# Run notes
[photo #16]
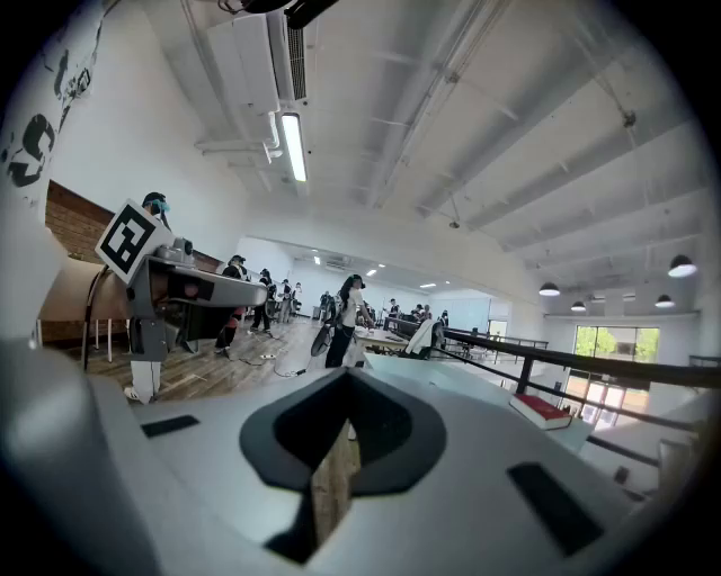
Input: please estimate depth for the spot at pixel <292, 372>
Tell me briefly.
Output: Looks like 2.3 m.
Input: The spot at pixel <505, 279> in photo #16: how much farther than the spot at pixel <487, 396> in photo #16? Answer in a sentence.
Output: It's 3.7 m deeper.
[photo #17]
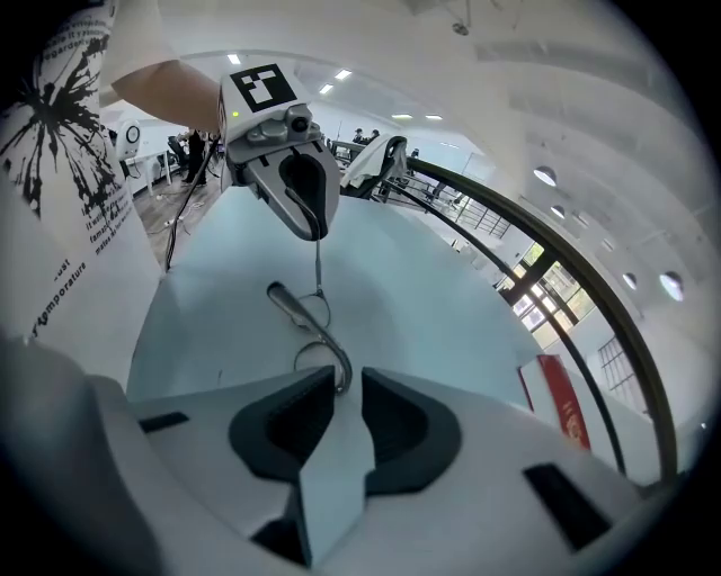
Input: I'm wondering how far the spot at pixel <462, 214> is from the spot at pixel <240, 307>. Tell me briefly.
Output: 6.3 m or so.
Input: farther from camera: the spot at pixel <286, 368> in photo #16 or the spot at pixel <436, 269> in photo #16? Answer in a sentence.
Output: That's the spot at pixel <436, 269> in photo #16.
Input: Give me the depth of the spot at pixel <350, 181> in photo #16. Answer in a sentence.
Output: The depth is 3.2 m.
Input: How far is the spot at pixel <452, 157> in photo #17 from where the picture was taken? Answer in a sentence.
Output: I'd say 3.8 m.
